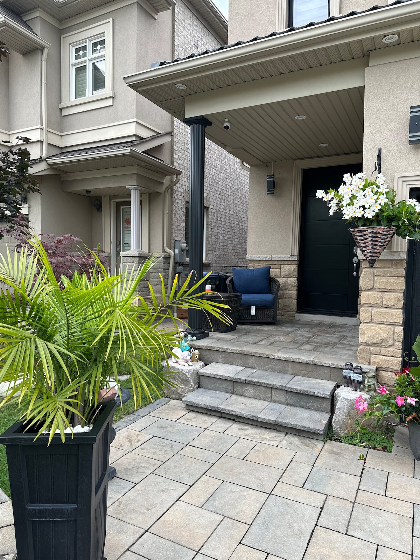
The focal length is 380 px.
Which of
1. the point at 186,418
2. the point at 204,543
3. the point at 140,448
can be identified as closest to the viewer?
the point at 204,543

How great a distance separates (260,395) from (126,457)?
1253mm

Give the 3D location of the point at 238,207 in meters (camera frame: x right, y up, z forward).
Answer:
(0.76, 1.92, 10.02)

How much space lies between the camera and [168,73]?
3.62 metres

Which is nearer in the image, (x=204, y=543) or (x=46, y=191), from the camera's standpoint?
(x=204, y=543)

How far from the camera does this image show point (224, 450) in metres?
2.61

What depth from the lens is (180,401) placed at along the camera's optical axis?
3.51 metres

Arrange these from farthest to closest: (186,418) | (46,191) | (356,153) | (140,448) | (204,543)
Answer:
(46,191), (356,153), (186,418), (140,448), (204,543)

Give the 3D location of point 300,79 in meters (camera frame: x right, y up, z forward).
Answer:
(0.82, 1.83, 3.46)

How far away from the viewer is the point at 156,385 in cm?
375

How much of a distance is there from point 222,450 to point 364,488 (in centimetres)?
91

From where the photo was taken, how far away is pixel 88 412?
1541 mm

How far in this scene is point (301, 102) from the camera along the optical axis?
12.1 feet

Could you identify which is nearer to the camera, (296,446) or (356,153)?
(296,446)

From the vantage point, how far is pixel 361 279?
119 inches

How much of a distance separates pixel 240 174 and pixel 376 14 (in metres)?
7.53

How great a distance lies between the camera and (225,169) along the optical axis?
930 centimetres

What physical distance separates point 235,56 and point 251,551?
3.55 metres

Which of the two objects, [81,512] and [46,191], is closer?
[81,512]

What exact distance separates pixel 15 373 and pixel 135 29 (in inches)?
266

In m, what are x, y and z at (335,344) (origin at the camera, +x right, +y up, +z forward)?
(1.30, -0.67, 3.91)

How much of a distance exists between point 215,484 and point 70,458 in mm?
1175

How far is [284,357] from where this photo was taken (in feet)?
11.2
